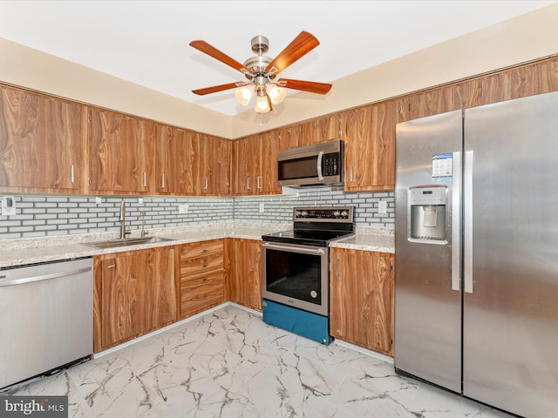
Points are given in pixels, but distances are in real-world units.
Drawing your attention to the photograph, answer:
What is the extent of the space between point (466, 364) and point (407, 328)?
36 cm

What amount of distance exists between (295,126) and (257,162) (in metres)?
0.66

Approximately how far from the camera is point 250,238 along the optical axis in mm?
2920

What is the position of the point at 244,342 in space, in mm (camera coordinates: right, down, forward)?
(-315, 1224, 2373)

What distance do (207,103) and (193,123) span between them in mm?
290

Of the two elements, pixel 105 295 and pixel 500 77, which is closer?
pixel 500 77

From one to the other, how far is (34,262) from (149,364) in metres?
1.12

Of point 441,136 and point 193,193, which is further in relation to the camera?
point 193,193

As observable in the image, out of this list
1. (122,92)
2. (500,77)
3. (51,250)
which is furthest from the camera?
(122,92)

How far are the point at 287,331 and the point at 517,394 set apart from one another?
169cm

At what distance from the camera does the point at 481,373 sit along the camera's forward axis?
155cm

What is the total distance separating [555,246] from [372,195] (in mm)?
1449

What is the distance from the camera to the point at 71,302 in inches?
77.0

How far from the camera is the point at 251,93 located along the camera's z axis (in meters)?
1.81

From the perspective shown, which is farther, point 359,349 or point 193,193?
point 193,193

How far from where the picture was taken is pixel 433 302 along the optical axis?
1.71 metres

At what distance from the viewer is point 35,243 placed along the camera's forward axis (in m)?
2.22

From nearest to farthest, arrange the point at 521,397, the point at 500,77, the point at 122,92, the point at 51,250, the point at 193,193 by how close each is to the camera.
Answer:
the point at 521,397 < the point at 500,77 < the point at 51,250 < the point at 122,92 < the point at 193,193

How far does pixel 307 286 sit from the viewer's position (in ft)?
8.00

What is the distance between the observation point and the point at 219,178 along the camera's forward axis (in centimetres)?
343

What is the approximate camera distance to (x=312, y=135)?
9.05 feet

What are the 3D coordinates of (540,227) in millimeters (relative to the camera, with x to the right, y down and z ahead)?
(1377, 99, 1369)

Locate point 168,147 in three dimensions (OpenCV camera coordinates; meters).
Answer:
(-1.23, -0.68, 2.89)
